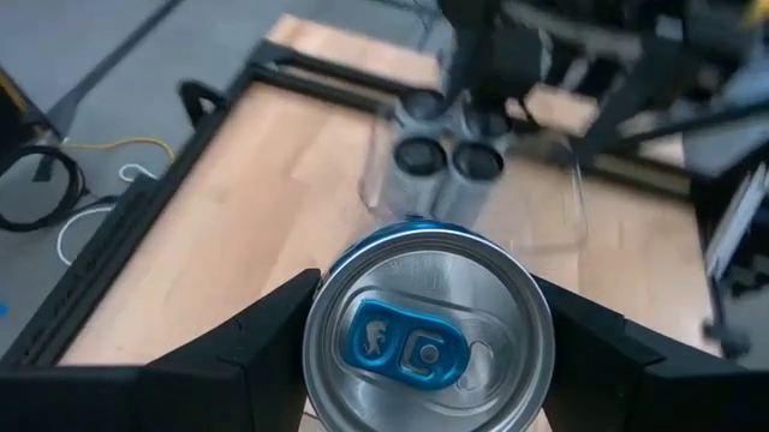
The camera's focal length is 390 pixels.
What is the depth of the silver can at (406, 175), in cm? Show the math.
Physical size: about 5.7 cm
Edges: (387, 171), (440, 184)
Apparent size = sqrt((440 - 387)^2 + (184 - 171)^2) = 55 px
Distance = focal length * physical size / apparent size = 390 * 5.7 / 55 = 40.4 cm
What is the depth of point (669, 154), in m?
0.648
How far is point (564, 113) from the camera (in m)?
0.666
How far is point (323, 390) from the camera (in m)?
0.076
